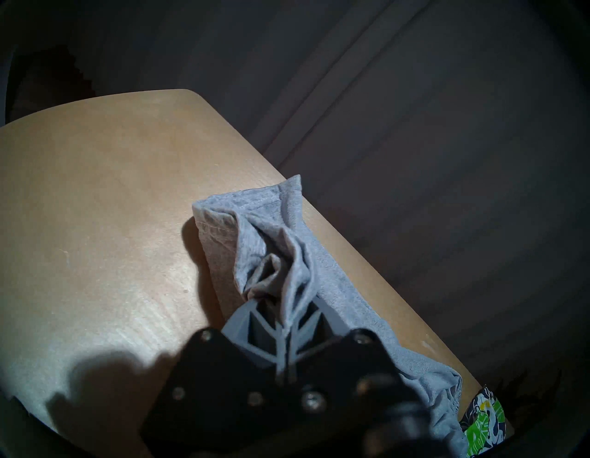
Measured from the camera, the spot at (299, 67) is 66.9 cm away.
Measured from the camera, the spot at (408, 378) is 21.5 cm away.
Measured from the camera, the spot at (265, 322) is 9.3 cm away.
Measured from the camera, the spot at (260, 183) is 26.2 cm away.
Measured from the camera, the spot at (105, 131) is 16.6 cm away.
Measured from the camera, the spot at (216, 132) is 26.5 cm away.
